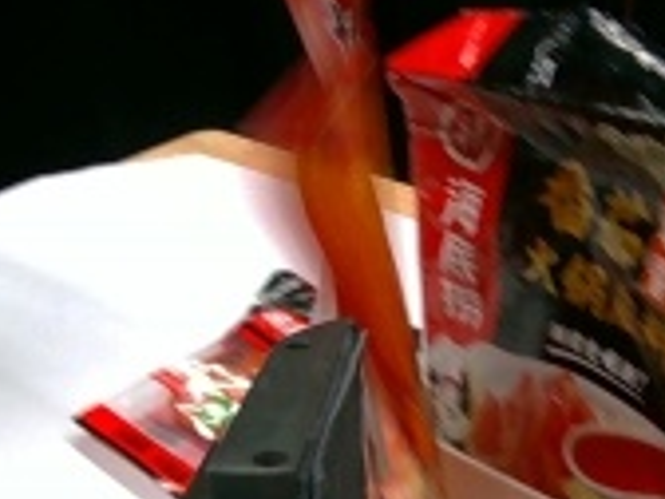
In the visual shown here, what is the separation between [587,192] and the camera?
0.259m

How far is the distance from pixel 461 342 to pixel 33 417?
246 mm

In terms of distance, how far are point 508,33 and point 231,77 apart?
152.0cm

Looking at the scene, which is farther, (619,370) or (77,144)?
(77,144)

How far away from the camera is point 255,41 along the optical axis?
1.722 m

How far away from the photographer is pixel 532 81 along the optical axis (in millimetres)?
247

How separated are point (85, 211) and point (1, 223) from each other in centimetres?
5.7

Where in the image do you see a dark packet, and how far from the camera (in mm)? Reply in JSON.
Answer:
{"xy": [571, 223], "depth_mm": 270}

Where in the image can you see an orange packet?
(362, 306)

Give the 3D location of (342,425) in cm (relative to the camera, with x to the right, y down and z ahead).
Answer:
(0.1, 1.7, 8.1)

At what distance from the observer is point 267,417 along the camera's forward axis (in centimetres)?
7.8

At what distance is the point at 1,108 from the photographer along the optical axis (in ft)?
4.778

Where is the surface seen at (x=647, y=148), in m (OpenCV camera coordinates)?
(0.080, -0.026, 0.213)

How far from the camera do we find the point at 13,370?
499 millimetres

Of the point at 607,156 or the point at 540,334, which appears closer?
the point at 607,156

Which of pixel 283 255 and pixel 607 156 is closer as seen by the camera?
pixel 607 156

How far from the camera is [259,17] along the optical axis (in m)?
1.689

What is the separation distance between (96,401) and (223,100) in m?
1.339

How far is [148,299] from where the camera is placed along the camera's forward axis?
0.556 m
